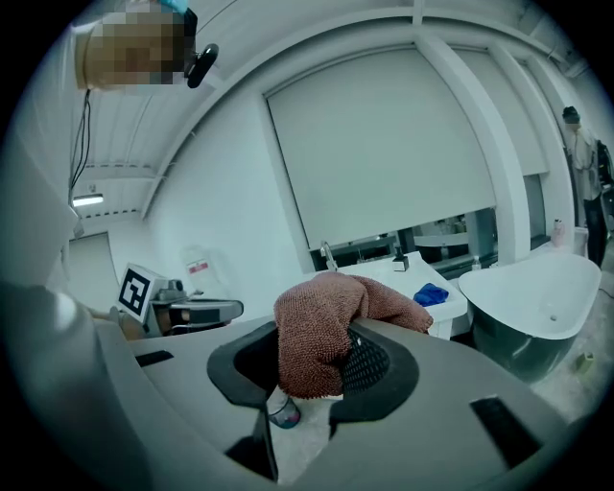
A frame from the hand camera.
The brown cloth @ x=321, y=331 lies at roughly 7.3 centimeters from the camera.
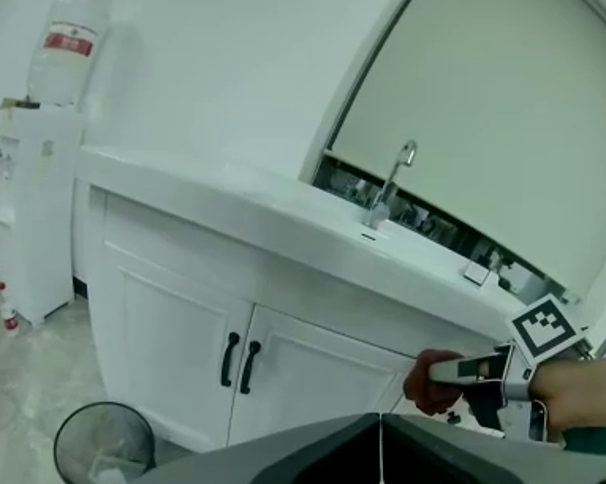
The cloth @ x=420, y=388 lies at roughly 23.9 centimeters from the camera.
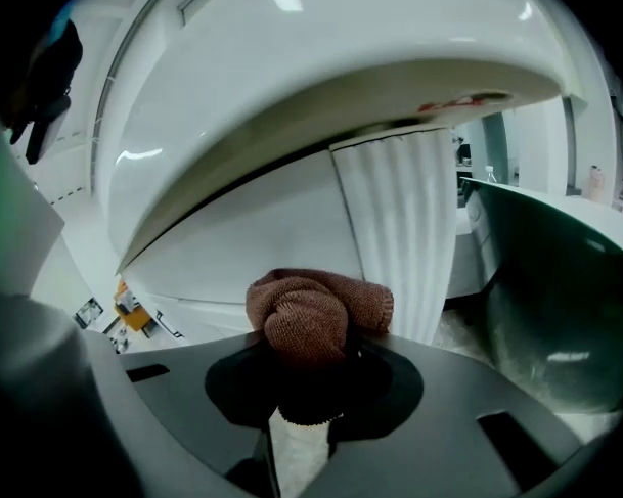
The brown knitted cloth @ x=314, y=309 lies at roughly 7.9 centimeters from the camera.
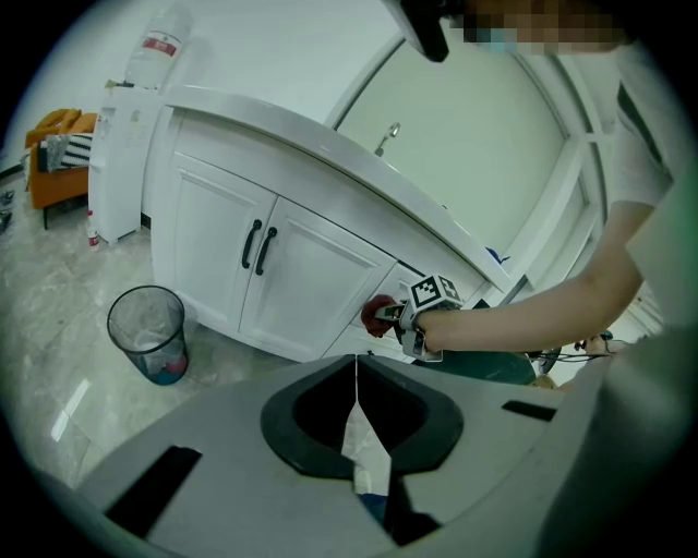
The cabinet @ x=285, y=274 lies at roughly 36.7 centimeters from the camera.
